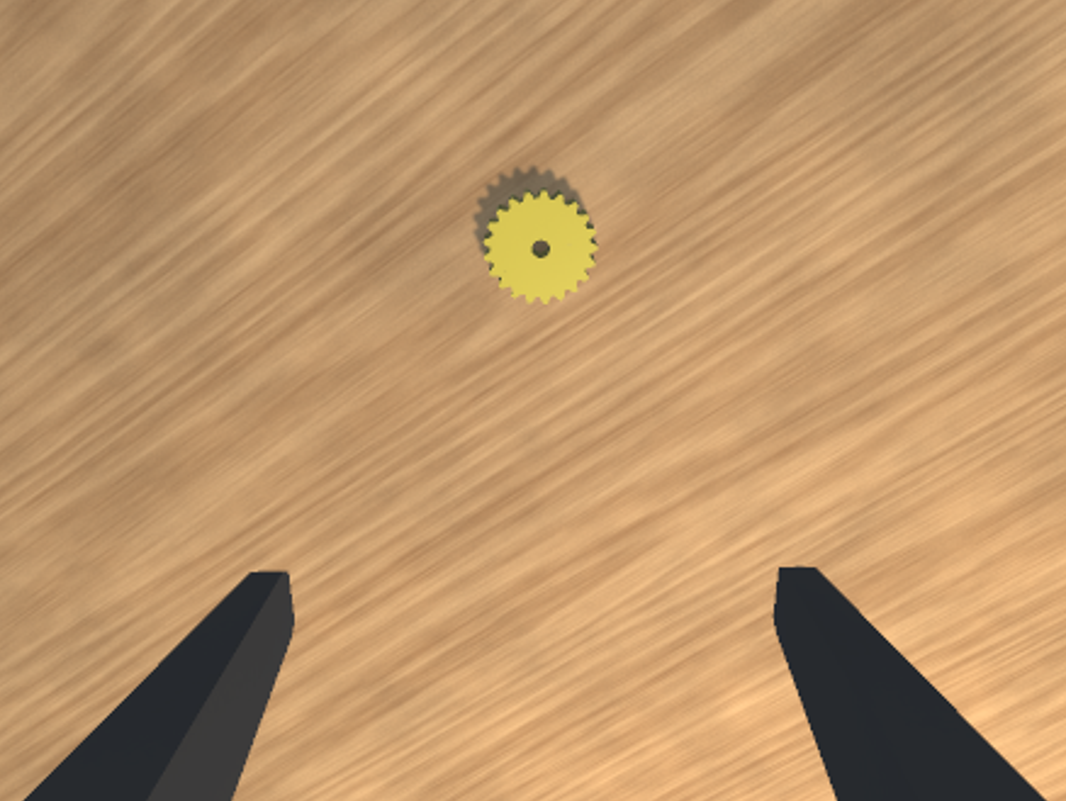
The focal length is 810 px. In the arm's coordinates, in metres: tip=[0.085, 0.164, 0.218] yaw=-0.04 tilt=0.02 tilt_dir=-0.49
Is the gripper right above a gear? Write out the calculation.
Gear: pixel (534, 227)
Spot straight below the gripper: (524, 259)
Gap right in the picture ≈ 0.003 m
Gap up in the picture ≈ 0.011 m
Picture right, in the arm's axes = (cos(yaw), sin(yaw)) = (cos(-0.04), sin(-0.04)) = (0.999, -0.040)
Picture up, in the arm's axes = (-sin(yaw), cos(yaw)) = (0.040, 0.999)
Move = gap right × picture right + gap up × picture up = 0.003 × (0.999, -0.040) + 0.011 × (0.040, 0.999) = (0.003, 0.011) m
Target = tip + move = (0.085, 0.164) + (0.003, 0.011) = (0.088, 0.175) m
Length of the move = √(0.003² + 0.011²) = 0.011 m
Lined up (within 0.02 m)? 0.011 < 0.02, so yes
